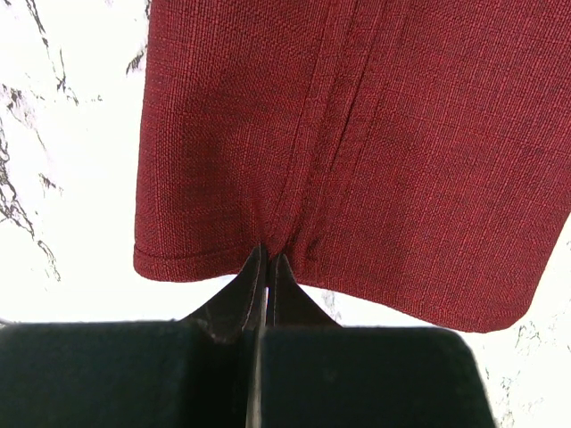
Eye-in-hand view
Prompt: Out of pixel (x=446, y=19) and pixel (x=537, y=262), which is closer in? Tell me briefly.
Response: Should be pixel (x=446, y=19).

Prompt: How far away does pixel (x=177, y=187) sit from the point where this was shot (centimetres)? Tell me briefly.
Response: Roughly 13.0 cm.

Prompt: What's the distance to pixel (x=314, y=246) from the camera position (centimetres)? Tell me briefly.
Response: Looks like 15.4 cm.

